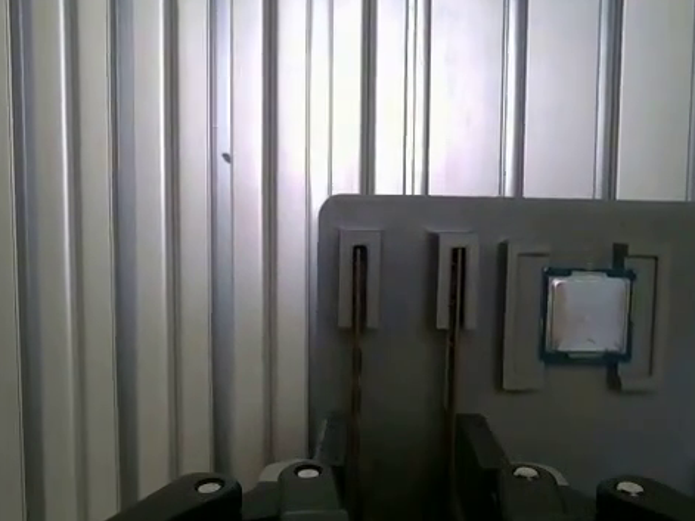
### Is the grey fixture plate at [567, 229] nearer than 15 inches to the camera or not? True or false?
True.

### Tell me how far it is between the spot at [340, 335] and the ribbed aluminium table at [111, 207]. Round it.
About 4 inches.

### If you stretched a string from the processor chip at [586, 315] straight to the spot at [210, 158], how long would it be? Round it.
Best guess: 6 inches.

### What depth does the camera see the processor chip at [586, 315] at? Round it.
Approximately 9 inches.

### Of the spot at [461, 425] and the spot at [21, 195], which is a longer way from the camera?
The spot at [21, 195], by depth.

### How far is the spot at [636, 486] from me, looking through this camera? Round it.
Roughly 4 inches.

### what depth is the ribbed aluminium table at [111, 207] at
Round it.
Depth: 9 inches.

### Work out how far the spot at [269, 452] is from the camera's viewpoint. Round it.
Depth: 10 inches.

